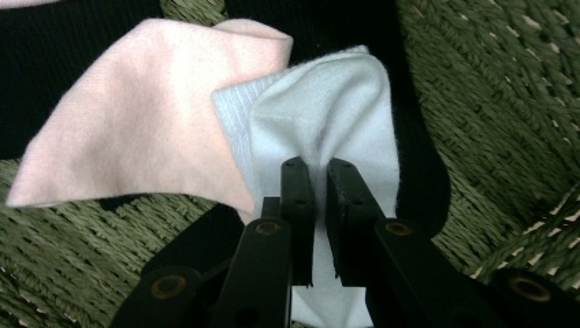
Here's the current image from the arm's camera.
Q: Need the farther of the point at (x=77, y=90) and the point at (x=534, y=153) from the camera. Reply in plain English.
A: the point at (x=534, y=153)
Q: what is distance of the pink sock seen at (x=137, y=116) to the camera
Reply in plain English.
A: Looks like 5.1 inches.
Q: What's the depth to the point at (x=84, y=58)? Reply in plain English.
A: About 5.2 inches from the camera.
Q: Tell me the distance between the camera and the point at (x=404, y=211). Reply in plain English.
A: That's 6.0 inches.
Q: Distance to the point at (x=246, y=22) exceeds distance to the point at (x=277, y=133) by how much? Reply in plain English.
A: Roughly 1.0 inches farther from the camera.
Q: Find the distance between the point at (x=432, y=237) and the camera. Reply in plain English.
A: About 6.1 inches.
